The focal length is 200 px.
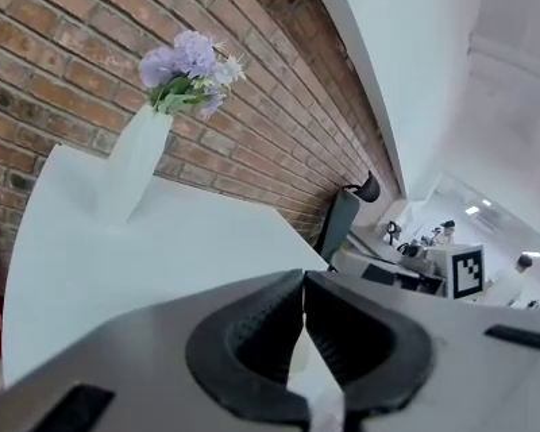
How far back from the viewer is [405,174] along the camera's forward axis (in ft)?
5.579

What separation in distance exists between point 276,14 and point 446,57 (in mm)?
1323

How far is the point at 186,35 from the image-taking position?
0.588 feet

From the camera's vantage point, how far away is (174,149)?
0.530m

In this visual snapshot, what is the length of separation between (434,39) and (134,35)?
1.302m

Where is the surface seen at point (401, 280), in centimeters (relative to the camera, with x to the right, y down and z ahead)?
(14.8, 8.1, 21.0)

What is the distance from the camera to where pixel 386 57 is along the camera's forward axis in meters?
0.522

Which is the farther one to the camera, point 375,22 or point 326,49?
point 326,49

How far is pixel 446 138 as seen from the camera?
225.1 centimetres

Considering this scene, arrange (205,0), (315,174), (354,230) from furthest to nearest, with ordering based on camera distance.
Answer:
1. (354,230)
2. (315,174)
3. (205,0)

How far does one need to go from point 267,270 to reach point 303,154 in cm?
53.4

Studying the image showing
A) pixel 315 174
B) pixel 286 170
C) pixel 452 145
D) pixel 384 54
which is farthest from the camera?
pixel 452 145

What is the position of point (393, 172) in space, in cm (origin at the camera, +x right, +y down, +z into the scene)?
(128.6, -42.2, 185.3)

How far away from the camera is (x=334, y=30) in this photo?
490 mm

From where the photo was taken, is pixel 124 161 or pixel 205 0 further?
pixel 205 0

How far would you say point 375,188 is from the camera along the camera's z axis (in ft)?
3.913

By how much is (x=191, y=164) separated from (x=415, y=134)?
60.02 inches

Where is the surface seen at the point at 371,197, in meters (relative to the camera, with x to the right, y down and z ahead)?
(0.668, -0.103, 1.239)

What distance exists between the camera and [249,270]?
0.494 meters

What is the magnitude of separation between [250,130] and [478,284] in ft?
2.164

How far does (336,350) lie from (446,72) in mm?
1853

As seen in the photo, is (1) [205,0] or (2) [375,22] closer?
(1) [205,0]

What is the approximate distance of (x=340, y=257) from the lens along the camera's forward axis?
0.790 ft
